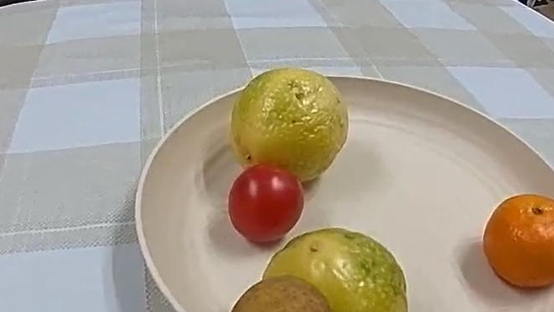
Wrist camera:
Q: Point to the small orange.
A: (531, 239)
Q: Where in the image can you see a red tomato?
A: (266, 204)
Q: Point to a cream plate.
A: (420, 149)
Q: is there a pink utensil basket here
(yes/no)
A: no
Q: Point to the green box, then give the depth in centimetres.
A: not in this picture
